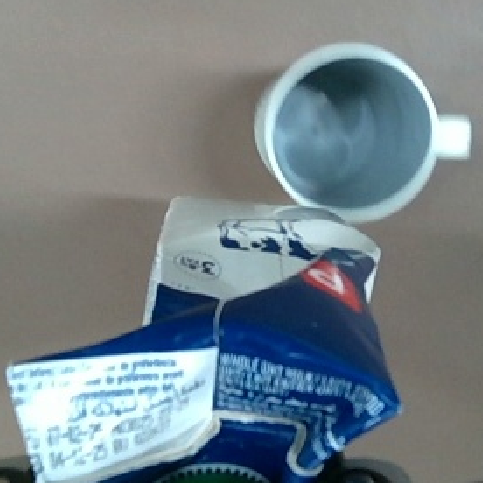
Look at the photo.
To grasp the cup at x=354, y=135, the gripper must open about 8 centimetres.
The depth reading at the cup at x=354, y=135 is 41 centimetres.
